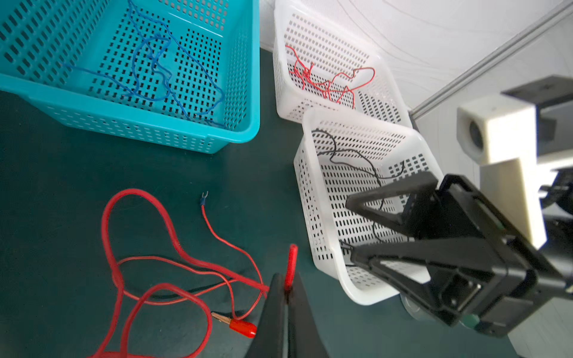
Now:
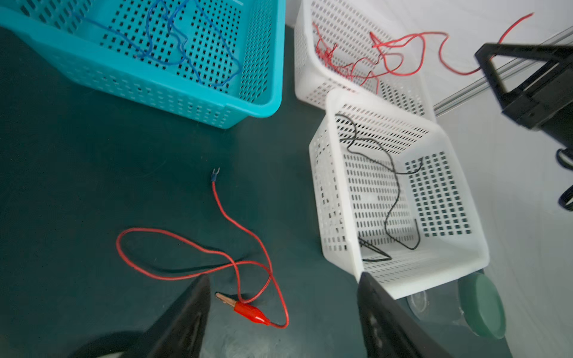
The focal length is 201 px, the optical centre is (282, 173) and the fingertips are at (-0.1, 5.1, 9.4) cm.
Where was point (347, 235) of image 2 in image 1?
[329, 244]
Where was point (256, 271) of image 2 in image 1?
[248, 287]
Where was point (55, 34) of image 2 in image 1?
[49, 91]
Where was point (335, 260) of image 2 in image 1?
[324, 268]
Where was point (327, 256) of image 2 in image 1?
[317, 265]
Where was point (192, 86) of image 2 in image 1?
[177, 122]
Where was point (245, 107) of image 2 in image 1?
[226, 135]
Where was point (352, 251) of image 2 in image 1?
[336, 260]
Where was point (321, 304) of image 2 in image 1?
[314, 313]
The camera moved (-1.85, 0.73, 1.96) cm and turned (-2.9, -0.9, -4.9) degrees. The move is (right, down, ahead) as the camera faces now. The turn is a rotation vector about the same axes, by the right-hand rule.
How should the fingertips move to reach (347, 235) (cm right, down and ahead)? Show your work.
Same point in image 1: (329, 244)
Lens distortion: small
Without the rotation = (329, 244) rotated by (2.9, 0.9, 4.9) degrees = (326, 237)
Shift in x = 326 − 347 = -21 px
Pixels from centre = 326 − 282 = 44 px
Depth = (focal length × move right − pixels from centre × move ahead) / shift = (201 × (-1.85) − 44 × 1.96) / (-21) = (-371.85 − 86.24) / (-21) = -458.09 / (-21) = 21.8 cm
Right of the camera ≈ 7.0 cm
Down from the camera ≈ 6.3 cm
Offset = (right, down, depth) − fingertips = (7.0, 6.3, 21.8) − (-0.1, 5.1, 9.4) = (7.1, 1.2, 12.4) cm
Between the fingers? no
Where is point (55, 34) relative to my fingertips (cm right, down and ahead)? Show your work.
Same point in image 1: (49, 91)
Lens distortion: small, but non-square pixels can throw off triangulation
Depth ≈ 14.8 cm
Right of the camera ≈ -16.8 cm
Down from the camera ≈ -9.6 cm
Offset = (right, down, depth) − fingertips = (-16.8, -9.6, 14.8) − (-0.1, 5.1, 9.4) = (-16.7, -14.7, 5.4) cm
Between the fingers? no
